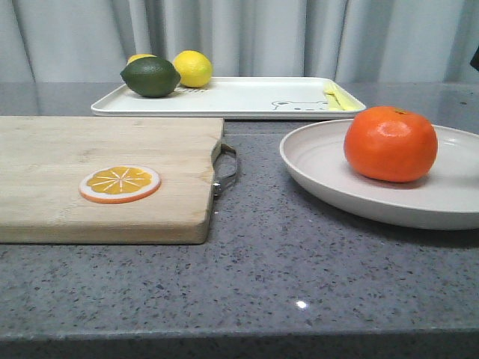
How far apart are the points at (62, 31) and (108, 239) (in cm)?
65.3
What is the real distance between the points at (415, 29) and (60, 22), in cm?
71.7
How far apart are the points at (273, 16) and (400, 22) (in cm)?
27.5
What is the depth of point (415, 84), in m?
0.781
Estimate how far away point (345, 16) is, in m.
0.721
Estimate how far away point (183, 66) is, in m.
0.649
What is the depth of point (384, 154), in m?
0.280
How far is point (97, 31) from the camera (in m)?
0.707
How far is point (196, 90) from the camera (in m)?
0.666
